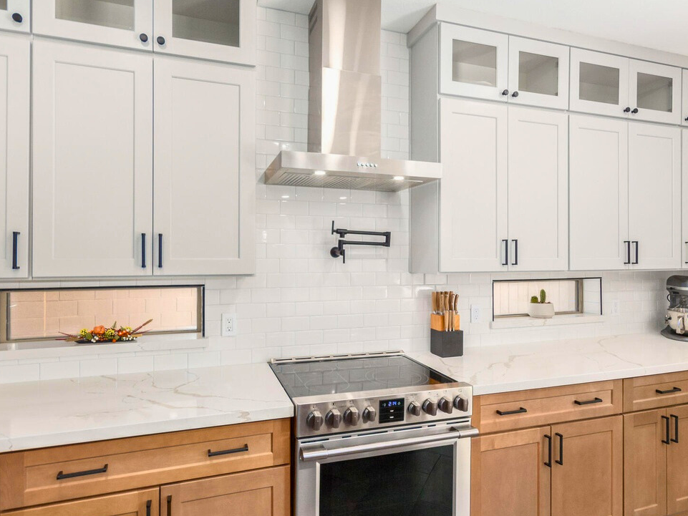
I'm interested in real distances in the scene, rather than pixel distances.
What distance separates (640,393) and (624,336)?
3.03 feet

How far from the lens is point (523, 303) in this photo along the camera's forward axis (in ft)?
9.88

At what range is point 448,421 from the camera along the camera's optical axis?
1.97m

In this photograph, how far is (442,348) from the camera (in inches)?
101

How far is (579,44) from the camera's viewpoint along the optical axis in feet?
8.75

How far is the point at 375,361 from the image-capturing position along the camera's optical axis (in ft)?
7.98

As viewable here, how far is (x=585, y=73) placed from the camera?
271 cm

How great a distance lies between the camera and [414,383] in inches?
80.0

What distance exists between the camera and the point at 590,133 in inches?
107

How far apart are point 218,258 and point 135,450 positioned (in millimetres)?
793

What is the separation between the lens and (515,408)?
2129 mm

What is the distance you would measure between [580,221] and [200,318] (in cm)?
219

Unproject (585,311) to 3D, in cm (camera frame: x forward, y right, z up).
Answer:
(318, 166, -37)

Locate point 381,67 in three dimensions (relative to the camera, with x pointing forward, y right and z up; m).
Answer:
(2.61, 0.21, 1.09)

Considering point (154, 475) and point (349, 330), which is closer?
point (154, 475)

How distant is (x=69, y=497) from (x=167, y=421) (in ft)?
1.24

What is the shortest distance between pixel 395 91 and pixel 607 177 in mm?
1372

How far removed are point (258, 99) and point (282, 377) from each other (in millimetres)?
1401

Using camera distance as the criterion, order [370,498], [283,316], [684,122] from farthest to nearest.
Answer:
[684,122], [283,316], [370,498]

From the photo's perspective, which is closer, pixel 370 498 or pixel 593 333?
pixel 370 498

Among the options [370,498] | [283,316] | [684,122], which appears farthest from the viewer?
[684,122]

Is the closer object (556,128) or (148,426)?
(148,426)

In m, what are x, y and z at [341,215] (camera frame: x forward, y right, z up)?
(2.52, -0.01, 0.23)
